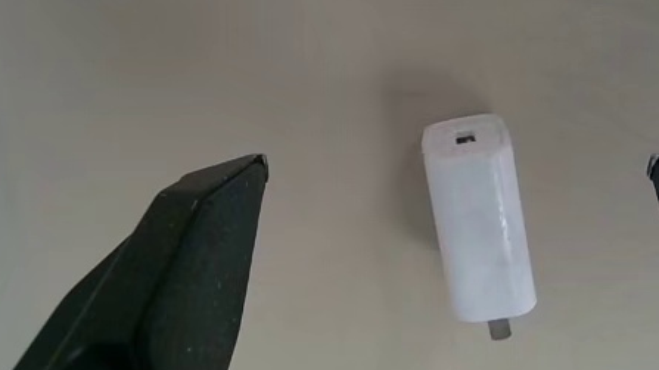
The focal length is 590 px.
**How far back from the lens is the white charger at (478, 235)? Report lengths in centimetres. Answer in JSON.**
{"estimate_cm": 14.3}

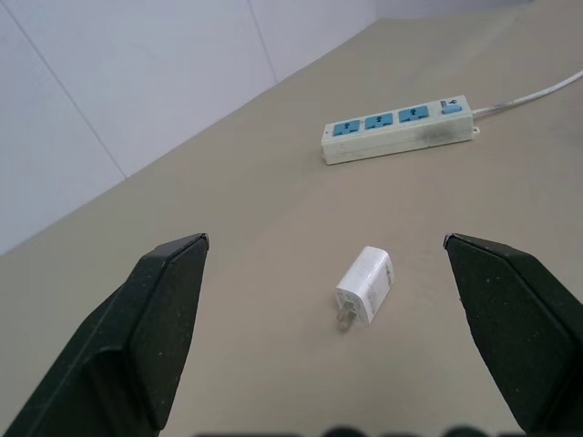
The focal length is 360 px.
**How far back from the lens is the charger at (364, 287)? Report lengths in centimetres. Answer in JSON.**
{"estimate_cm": 24.3}

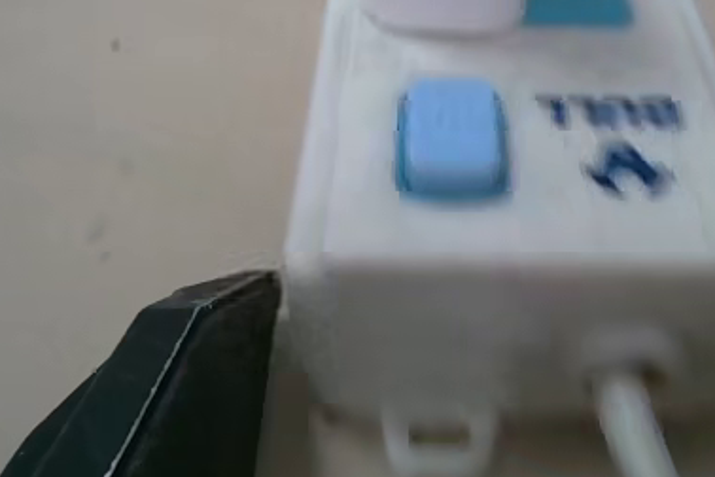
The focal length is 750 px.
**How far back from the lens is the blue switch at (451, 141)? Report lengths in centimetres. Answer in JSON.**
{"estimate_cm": 9.1}

